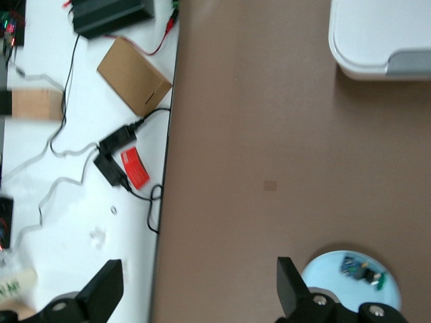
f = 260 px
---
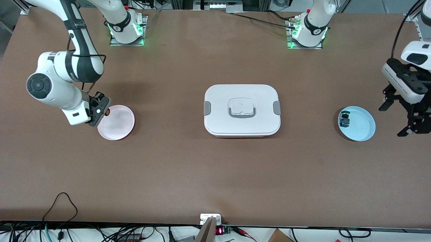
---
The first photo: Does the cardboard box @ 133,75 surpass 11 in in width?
no
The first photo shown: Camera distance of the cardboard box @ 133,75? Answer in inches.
27.2 in
